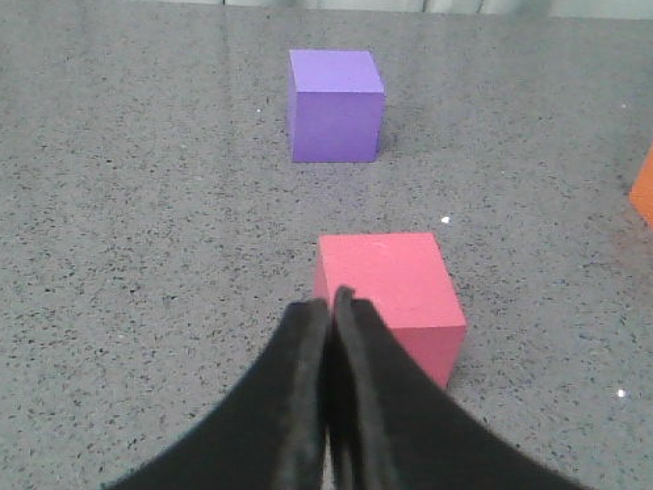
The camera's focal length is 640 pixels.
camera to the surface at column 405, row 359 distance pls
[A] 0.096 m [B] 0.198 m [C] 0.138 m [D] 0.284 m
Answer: A
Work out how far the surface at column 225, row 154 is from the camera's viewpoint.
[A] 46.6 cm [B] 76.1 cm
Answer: A
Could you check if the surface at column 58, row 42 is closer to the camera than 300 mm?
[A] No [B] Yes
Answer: A
